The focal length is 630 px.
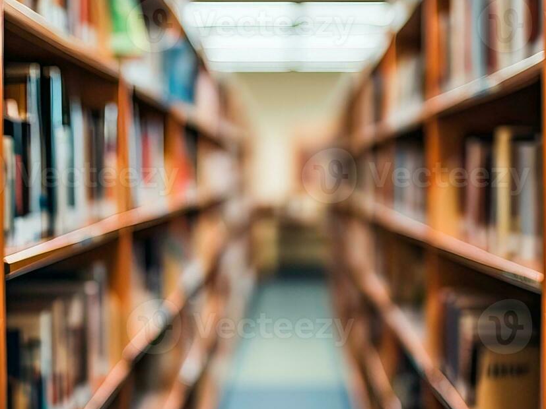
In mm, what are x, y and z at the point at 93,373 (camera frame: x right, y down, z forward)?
(-461, 435, 1639)

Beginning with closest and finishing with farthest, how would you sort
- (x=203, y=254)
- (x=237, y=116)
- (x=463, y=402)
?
(x=463, y=402), (x=203, y=254), (x=237, y=116)

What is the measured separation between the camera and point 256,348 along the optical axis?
4.72m

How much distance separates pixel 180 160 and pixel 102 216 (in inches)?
44.7

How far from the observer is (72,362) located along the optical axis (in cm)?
148

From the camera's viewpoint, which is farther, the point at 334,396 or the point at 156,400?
the point at 334,396

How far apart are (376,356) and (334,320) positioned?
200cm

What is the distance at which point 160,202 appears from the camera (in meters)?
2.37

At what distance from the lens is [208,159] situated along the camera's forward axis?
12.4ft

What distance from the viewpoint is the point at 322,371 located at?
4.16m

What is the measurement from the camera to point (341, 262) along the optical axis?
4926 millimetres

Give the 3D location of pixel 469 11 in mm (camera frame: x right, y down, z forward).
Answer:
(543, -533, 1727)

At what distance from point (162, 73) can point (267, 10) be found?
270 centimetres

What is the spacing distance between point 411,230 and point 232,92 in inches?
124

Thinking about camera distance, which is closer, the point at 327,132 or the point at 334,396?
the point at 334,396

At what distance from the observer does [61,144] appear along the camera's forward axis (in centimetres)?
139

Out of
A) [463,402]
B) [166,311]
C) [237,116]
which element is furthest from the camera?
[237,116]

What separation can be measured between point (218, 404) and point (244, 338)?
56.4 inches

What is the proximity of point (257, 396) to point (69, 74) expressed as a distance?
256 cm

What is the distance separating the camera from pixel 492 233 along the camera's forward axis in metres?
1.65

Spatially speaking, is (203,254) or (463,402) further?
(203,254)

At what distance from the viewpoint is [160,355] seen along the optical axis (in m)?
2.50

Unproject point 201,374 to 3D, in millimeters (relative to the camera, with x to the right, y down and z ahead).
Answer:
(-369, 874, 3271)
